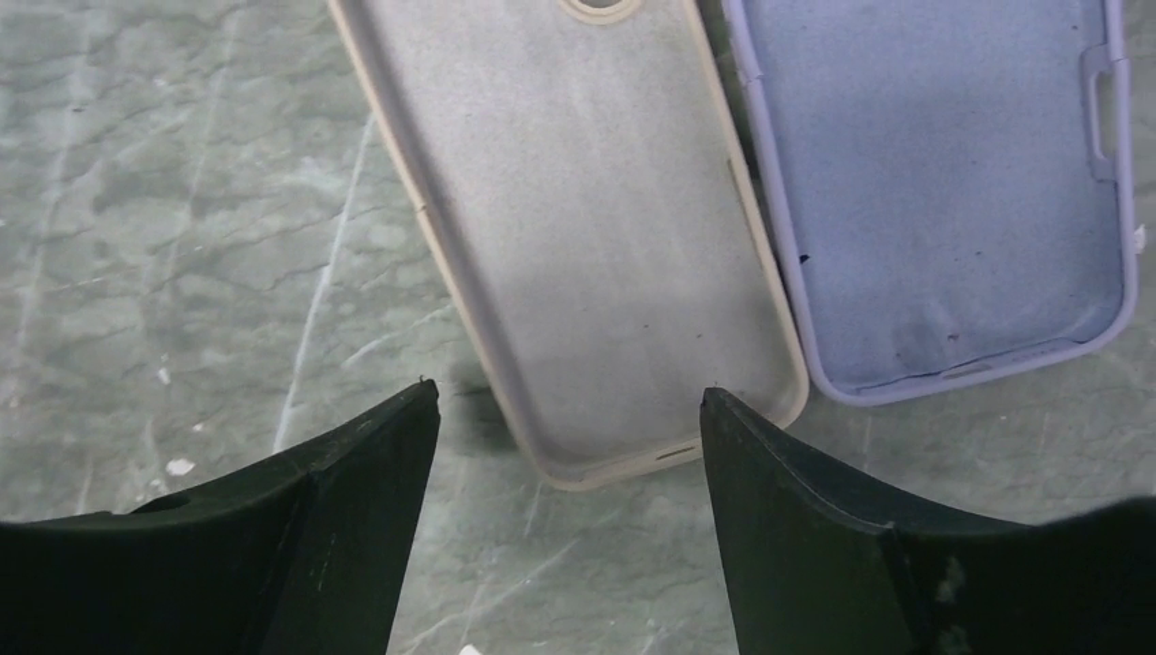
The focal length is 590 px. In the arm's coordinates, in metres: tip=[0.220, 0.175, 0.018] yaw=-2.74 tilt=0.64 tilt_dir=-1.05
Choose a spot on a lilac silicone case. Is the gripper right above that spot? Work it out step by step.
Lilac silicone case: pixel (949, 191)
Going straight down, the gripper lands at: (571, 384)
Offset right in the image: about 0.090 m
Offset up in the image: about 0.051 m
Image right, in the arm's axes = (cos(yaw), sin(yaw)) = (cos(-2.74), sin(-2.74)) = (-0.920, -0.391)
Image up, in the arm's axes = (-sin(yaw), cos(yaw)) = (0.391, -0.920)
Move = offset right * image right + offset up * image up = 0.090 * (-0.920, -0.391) + 0.051 * (0.391, -0.920) = (-0.063, -0.082) m
New position = tip + move = (0.220, 0.175) + (-0.063, -0.082) = (0.157, 0.093) m
Length of the move = sqrt((-0.063)^2 + (-0.082)^2) = 0.103 m
Lined up (within 0.02 m)? 0.103 >= 0.02, so no
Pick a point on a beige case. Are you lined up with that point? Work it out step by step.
Beige case: pixel (547, 101)
Going straight down, the gripper lands at: (571, 384)
Offset right in the image: about -0.005 m
Offset up in the image: about 0.073 m
Image right, in the arm's axes = (cos(yaw), sin(yaw)) = (cos(-2.74), sin(-2.74)) = (-0.920, -0.391)
Image up, in the arm's axes = (-sin(yaw), cos(yaw)) = (0.391, -0.920)
Move = offset right * image right + offset up * image up = -0.005 * (-0.920, -0.391) + 0.073 * (0.391, -0.920) = (0.033, -0.065) m
New position = tip + move = (0.220, 0.175) + (0.033, -0.065) = (0.253, 0.110) m
Length of the move = sqrt(0.033^2 + (-0.065)^2) = 0.073 m
Lined up (within 0.02 m)? 0.073 >= 0.02, so no
